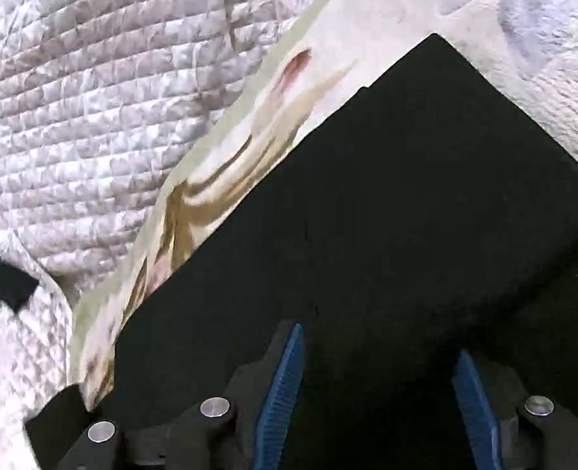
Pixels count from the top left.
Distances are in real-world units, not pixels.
The direct distance between the spot at pixel (496, 404) and the spot at pixel (539, 340) works out to 1.2 in.
The direct distance between the spot at pixel (544, 269) and the spot at pixel (539, 70) works out to 3.6 in.
The direct distance between the spot at pixel (54, 300) and the spot at pixel (137, 296) works out to 13.7 in.
Between the spot at pixel (539, 70) and the spot at pixel (54, 300), the one more in the foreground is the spot at pixel (539, 70).
In camera coordinates, the spot at pixel (119, 61) has a depth of 18.9 in.
Comparing how far the spot at pixel (539, 340) and the spot at pixel (137, 296) are from the camera, the farther is the spot at pixel (137, 296).
In this image, the depth of the spot at pixel (544, 269) is roughly 3.6 in.
The spot at pixel (496, 404) lies at roughly 2.8 in from the camera.
